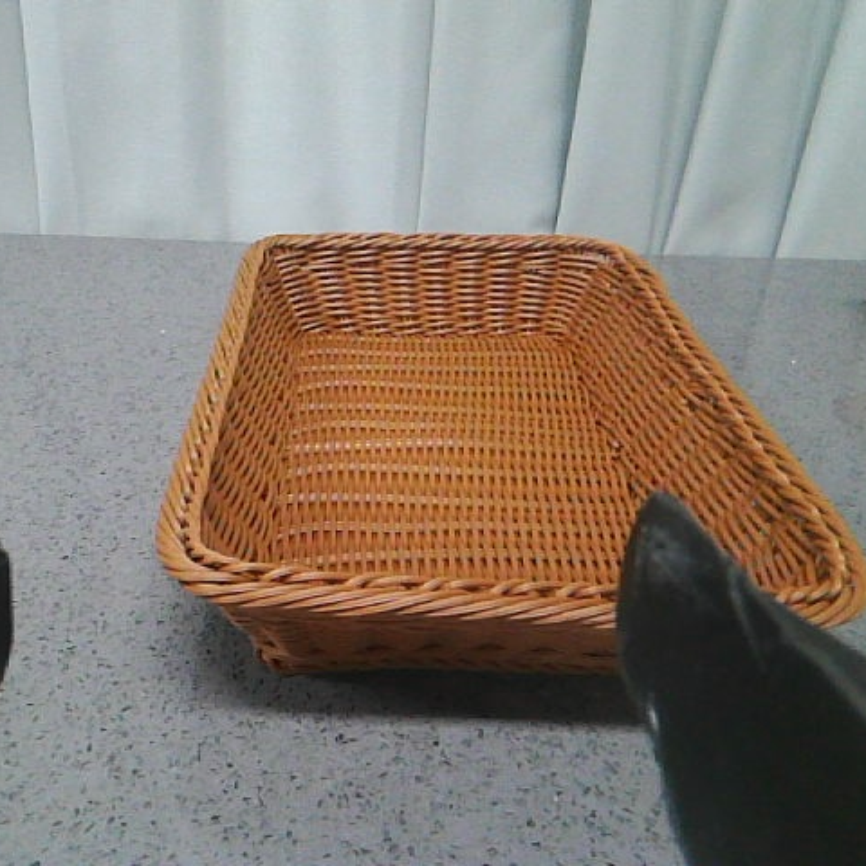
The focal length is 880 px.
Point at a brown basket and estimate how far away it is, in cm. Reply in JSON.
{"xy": [439, 423], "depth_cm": 47.7}
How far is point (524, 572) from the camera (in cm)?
37.4
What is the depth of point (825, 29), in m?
0.673
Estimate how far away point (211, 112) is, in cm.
69.6
